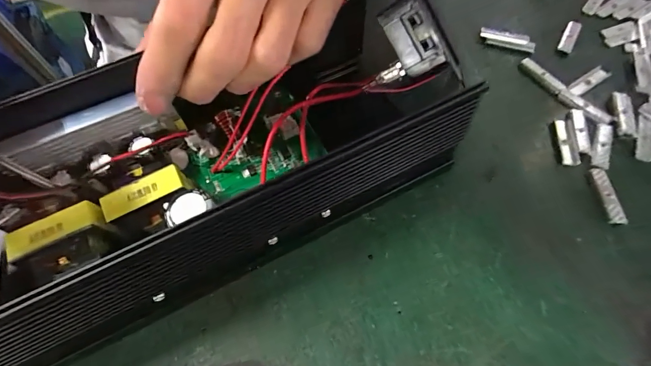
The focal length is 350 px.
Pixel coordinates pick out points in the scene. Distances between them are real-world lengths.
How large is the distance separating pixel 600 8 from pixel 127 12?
36.1 centimetres

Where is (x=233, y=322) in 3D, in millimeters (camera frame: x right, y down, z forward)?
(-42, 63, 159)

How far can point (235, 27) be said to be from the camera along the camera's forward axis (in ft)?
0.44

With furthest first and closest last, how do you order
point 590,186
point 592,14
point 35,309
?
point 592,14 > point 590,186 > point 35,309

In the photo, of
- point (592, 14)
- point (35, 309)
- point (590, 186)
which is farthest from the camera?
point (592, 14)

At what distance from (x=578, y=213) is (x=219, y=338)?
185 millimetres

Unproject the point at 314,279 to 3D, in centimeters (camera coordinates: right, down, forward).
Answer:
(-0.6, 4.6, 16.7)

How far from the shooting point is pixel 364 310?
0.16 meters

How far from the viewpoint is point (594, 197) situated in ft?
0.58

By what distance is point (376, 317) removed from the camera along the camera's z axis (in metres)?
0.16

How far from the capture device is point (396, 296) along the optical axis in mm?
160

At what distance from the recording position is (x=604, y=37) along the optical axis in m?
0.22

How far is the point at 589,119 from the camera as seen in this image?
19.5cm

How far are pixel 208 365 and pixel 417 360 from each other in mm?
89

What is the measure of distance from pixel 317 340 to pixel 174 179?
0.307 ft

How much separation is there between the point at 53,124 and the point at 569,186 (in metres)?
0.25

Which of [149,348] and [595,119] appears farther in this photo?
[595,119]

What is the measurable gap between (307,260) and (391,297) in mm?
43

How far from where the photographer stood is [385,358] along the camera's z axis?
0.486 feet

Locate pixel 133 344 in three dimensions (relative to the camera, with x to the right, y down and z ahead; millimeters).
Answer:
(-85, 72, 155)

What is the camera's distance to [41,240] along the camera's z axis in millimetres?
139

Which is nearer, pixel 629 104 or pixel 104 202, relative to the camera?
pixel 104 202
